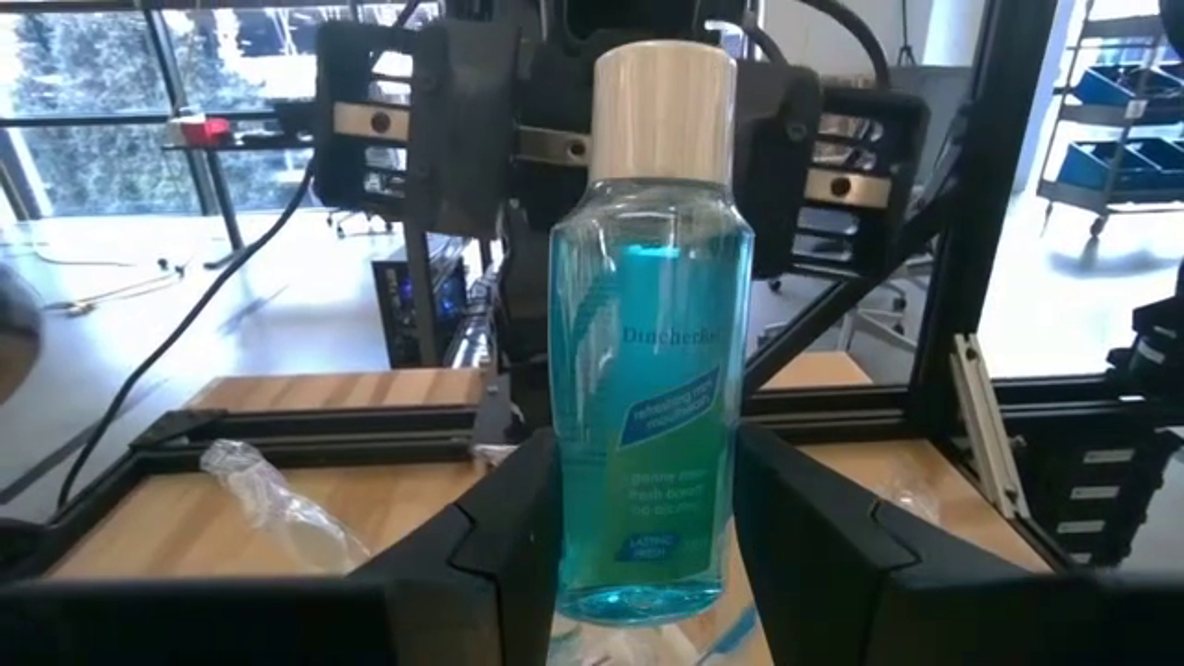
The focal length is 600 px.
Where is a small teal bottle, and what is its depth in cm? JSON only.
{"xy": [653, 352], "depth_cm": 8.8}
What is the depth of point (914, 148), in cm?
18.0
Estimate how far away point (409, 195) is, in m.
0.17
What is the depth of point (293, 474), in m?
0.54
